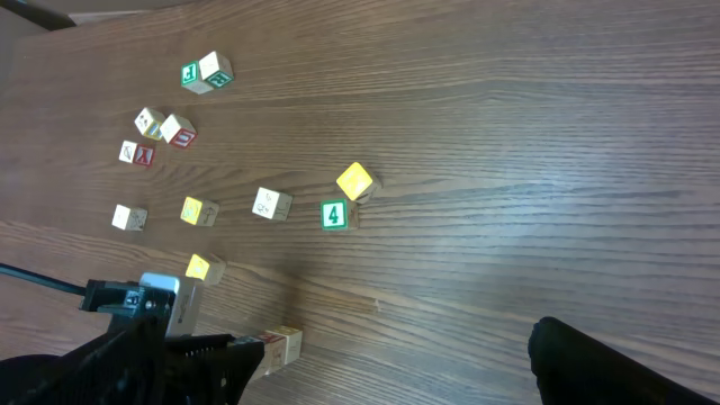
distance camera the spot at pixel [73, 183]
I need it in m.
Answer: 0.616 m
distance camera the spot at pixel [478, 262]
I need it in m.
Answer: 0.343 m
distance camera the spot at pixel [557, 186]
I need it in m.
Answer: 0.325 m
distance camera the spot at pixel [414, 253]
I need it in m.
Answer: 0.369 m
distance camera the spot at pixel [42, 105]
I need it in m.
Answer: 0.688 m
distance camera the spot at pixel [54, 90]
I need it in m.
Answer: 0.676 m
